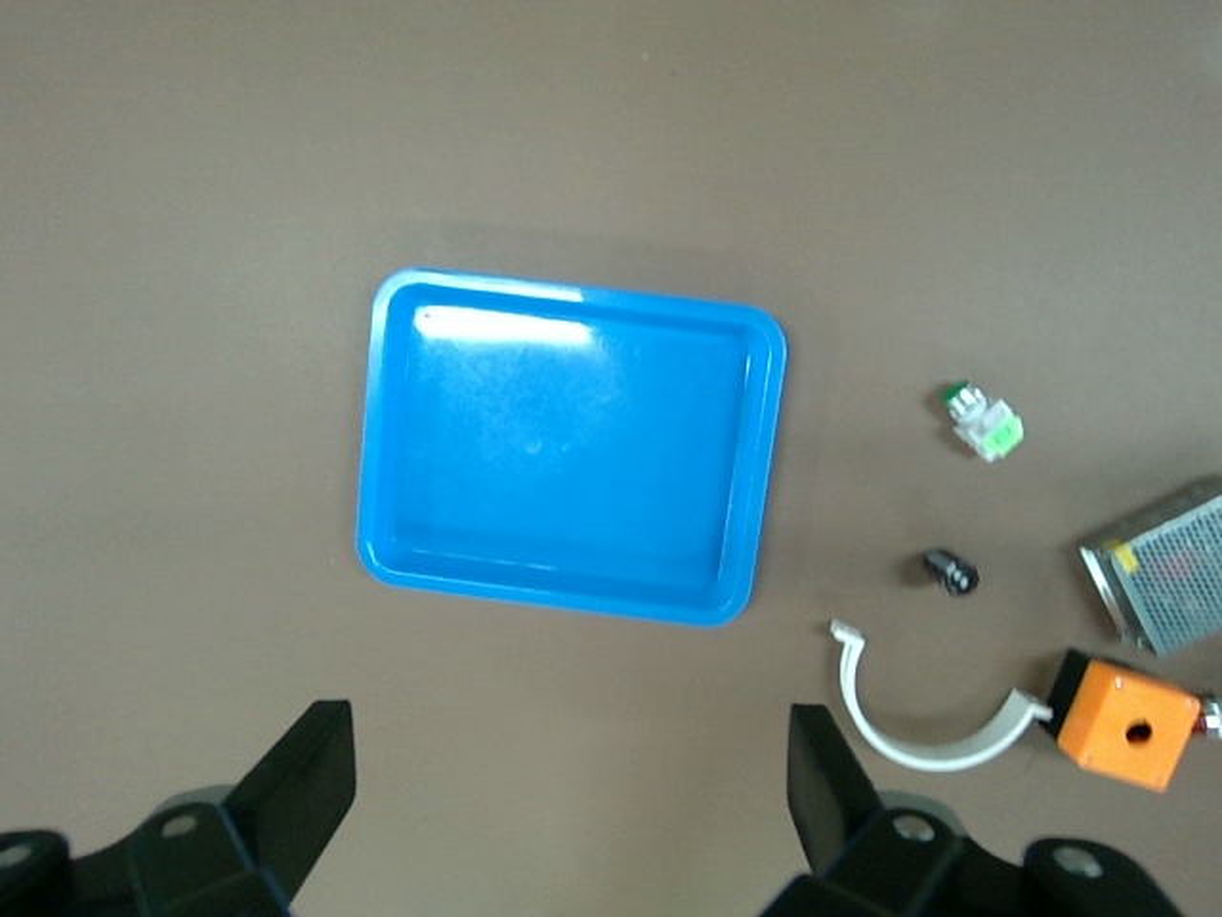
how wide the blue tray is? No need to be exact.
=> approximately 34 cm
